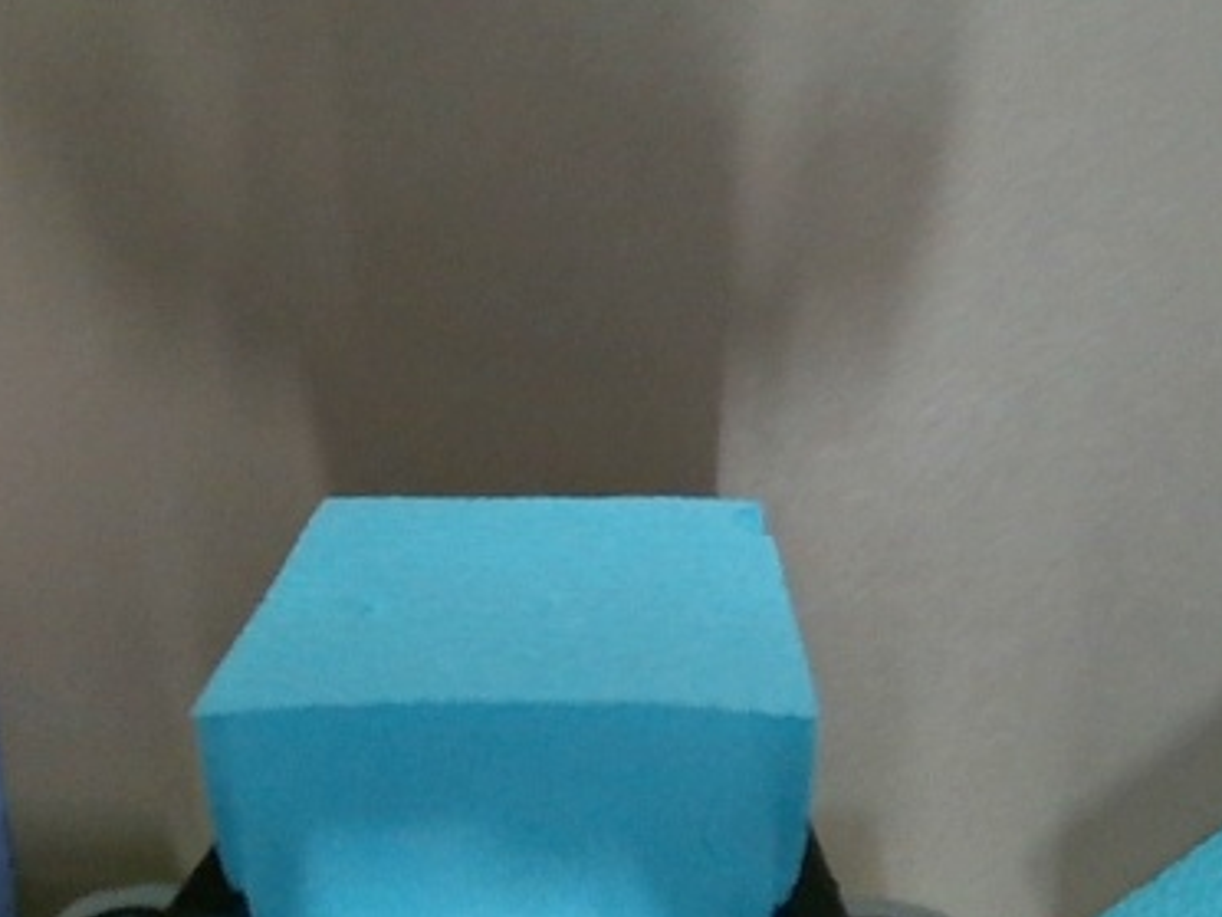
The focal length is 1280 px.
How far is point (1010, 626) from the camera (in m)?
0.212
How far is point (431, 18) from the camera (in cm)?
19.1
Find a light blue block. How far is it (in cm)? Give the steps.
Position in the image: (510, 724)
Endpoints: (218, 833), (803, 833)
Span in pixels = 803 - 218 = 585 px
True span ≈ 5.6 cm
Distance = focal length × true span / span in pixels = 1280 × 5.6 / 585 = 12.3 cm
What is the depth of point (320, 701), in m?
0.118
